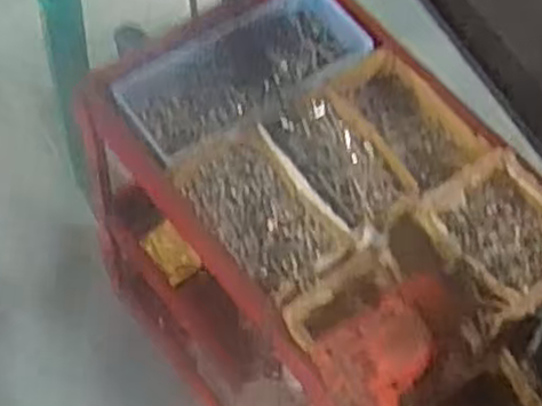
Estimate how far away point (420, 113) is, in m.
0.957
